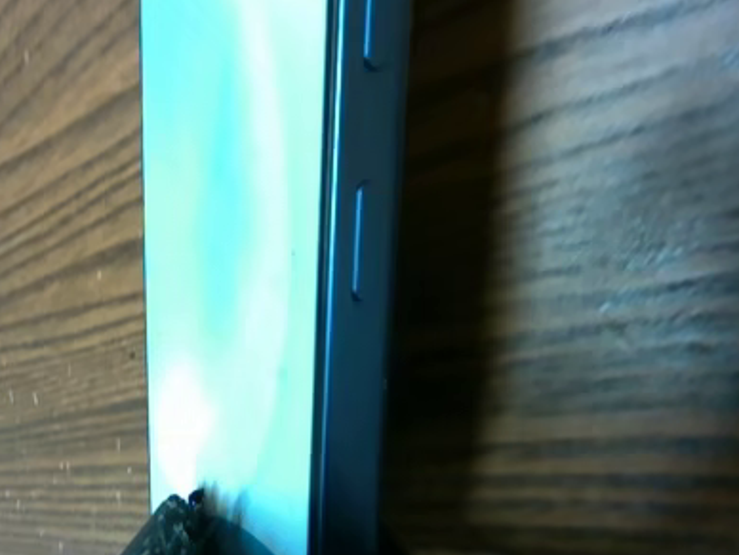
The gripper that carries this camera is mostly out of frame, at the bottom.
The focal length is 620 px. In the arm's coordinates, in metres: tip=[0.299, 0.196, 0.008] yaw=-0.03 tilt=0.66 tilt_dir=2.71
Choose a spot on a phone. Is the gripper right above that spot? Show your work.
Phone: pixel (273, 41)
Where the gripper would land: (281, 533)
Offset right in the picture ~ 0.005 m
Offset up in the picture ~ 0.068 m
Picture right, in the arm's axes = (cos(yaw), sin(yaw)) = (cos(-0.03), sin(-0.03)) = (1.000, -0.030)
Picture up, in the arm's axes = (-sin(yaw), cos(yaw)) = (0.030, 1.000)
Move = offset right * picture right + offset up * picture up = 0.005 * (1.000, -0.030) + 0.068 * (0.030, 1.000) = (0.007, 0.068) m
New position = tip + move = (0.299, 0.196) + (0.007, 0.068) = (0.306, 0.264) m
Length of the move = sqrt(0.007**2 + 0.068**2) = 0.068 m
Lined up (within 0.02 m)? 0.068 >= 0.02, so no
